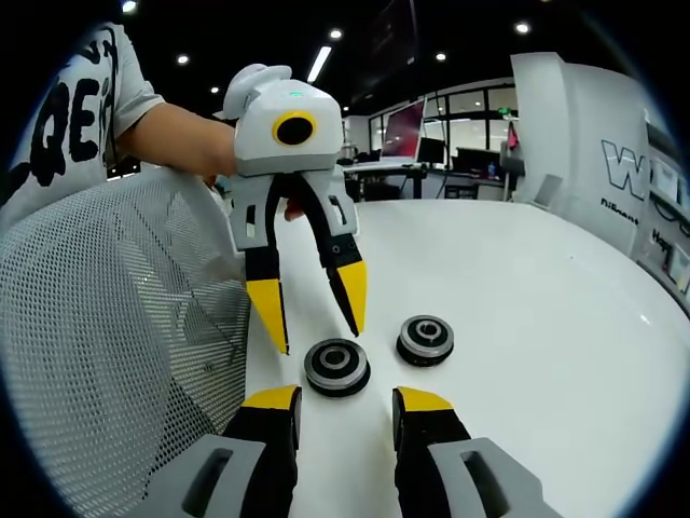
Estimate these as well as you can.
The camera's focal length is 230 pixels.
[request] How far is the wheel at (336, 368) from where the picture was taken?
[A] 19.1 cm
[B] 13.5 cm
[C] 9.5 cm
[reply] [B]
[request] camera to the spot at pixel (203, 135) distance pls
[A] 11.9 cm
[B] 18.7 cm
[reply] [B]
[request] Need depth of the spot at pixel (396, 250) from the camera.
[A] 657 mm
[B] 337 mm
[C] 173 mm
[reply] [B]
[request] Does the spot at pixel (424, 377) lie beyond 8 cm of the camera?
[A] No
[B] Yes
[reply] [B]
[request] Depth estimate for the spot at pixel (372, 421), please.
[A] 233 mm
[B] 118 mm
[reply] [B]
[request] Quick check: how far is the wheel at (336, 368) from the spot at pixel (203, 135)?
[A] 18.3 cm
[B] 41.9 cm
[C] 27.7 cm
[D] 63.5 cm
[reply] [C]
